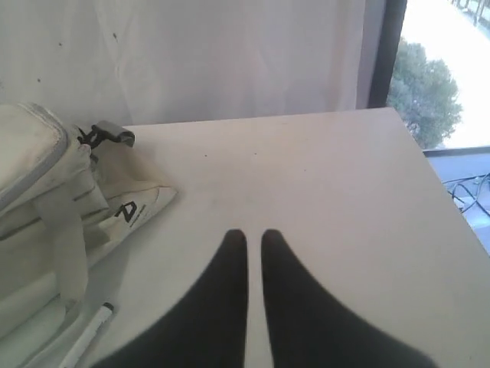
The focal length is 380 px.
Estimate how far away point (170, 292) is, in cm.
44.4
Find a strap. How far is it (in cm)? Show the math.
Pixel: (55, 206)
Endpoints: (51, 190), (82, 297)
Span in pixels = √((82 - 51)² + (297 - 190)²) = 111 px
True span ≈ 12.8 cm
Depth = focal length × true span / span in pixels = 380 × 12.8 / 111 = 43.8 cm
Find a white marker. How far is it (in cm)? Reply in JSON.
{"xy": [101, 317], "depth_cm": 41.8}
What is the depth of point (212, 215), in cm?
53.5
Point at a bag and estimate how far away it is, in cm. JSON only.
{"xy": [77, 189], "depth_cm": 46.8}
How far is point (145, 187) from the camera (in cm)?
54.7
